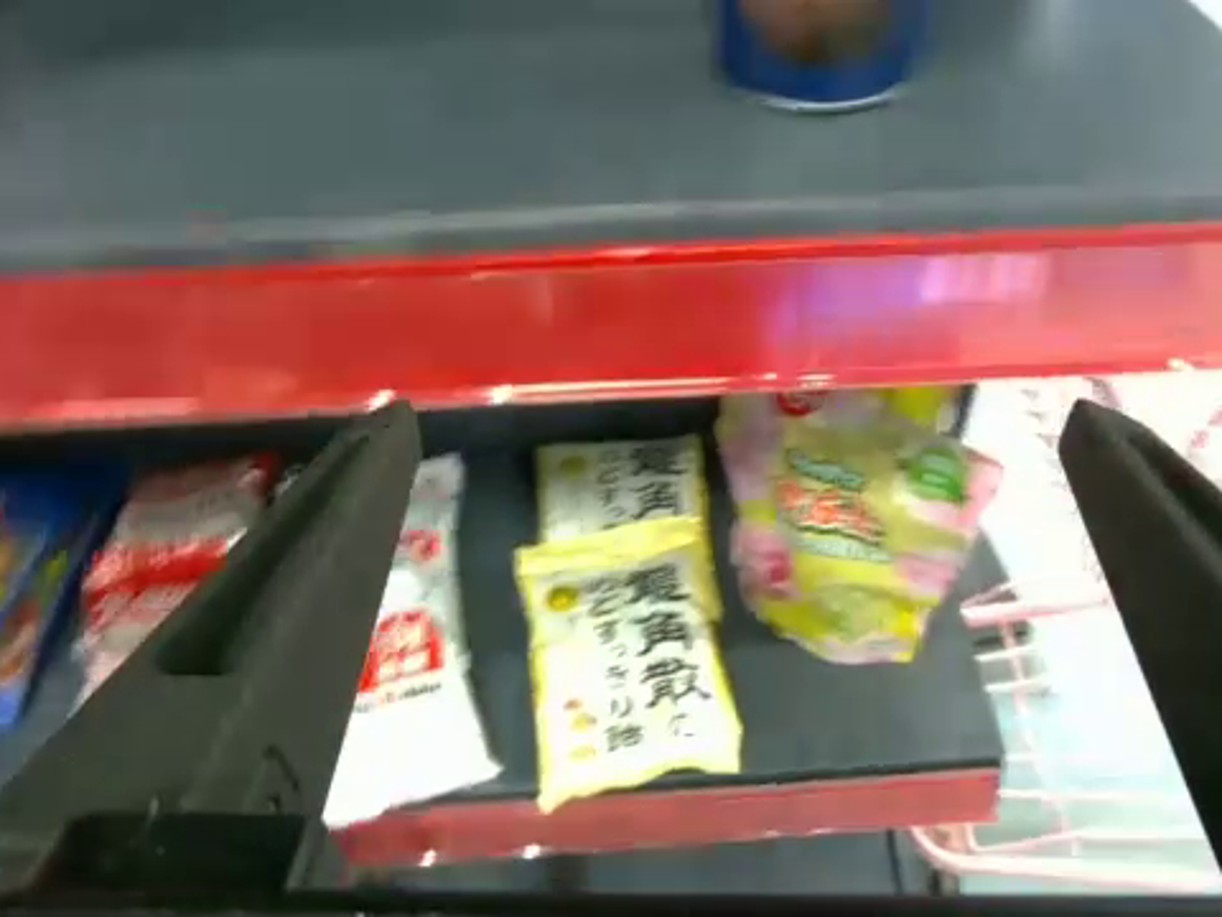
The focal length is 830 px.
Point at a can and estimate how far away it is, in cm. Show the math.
Pixel: (818, 54)
Endpoints: (719, 56), (917, 56)
Size in pixels = 917 − 719 = 198 px
Real size ≈ 5.9 cm
Distance = focal length × real size / size in pixels = 830 × 5.9 / 198 = 24.7 cm
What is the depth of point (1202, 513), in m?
0.10
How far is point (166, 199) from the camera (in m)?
0.24
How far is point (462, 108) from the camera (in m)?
0.26
